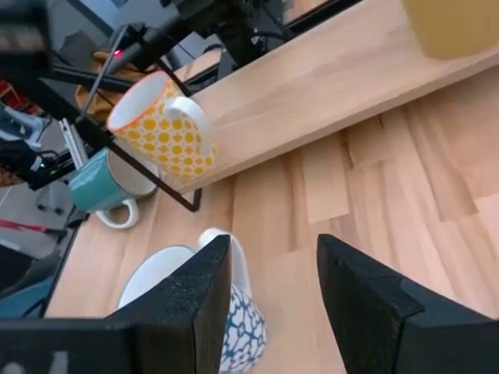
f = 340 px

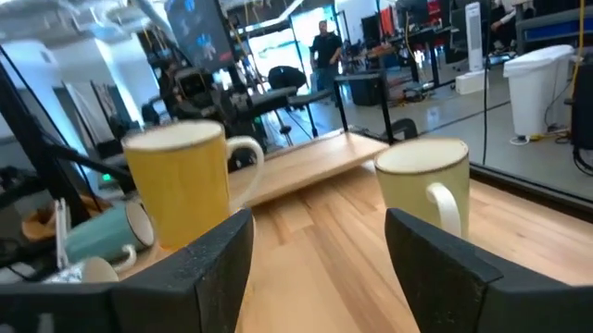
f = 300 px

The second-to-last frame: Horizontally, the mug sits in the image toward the left.
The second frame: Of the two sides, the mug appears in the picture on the right.
